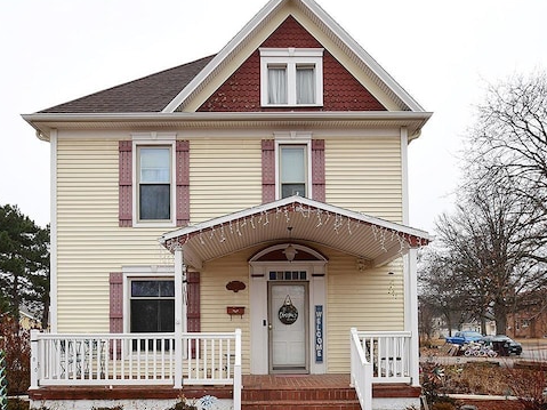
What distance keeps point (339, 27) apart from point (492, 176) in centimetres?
972

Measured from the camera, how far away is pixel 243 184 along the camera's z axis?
11.9 meters

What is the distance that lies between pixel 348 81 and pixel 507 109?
1004 centimetres

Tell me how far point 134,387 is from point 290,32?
757cm

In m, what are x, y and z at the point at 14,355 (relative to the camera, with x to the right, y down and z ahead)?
(-5.38, 3.13, 12.05)

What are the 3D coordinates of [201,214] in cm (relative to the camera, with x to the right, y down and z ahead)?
(-144, 18, 1179)

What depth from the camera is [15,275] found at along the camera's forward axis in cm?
2796

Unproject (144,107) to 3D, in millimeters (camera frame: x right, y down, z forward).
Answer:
(-2599, -1953, 11911)

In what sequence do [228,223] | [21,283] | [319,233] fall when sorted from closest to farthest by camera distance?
[228,223], [319,233], [21,283]

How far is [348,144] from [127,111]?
447 cm

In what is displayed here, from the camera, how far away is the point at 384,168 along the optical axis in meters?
12.0

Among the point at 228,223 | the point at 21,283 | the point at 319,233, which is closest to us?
the point at 228,223

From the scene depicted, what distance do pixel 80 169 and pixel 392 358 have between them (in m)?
6.92

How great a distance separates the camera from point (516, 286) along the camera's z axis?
19.7 m

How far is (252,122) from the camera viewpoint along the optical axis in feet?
38.7

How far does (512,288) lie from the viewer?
19.2m

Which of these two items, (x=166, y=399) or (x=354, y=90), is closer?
(x=166, y=399)

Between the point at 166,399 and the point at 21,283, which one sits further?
the point at 21,283

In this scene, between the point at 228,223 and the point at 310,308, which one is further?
the point at 310,308

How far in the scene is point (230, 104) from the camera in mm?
11903

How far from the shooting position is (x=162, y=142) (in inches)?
467

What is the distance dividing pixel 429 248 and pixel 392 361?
32330 mm

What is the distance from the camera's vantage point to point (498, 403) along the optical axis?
11.0 m
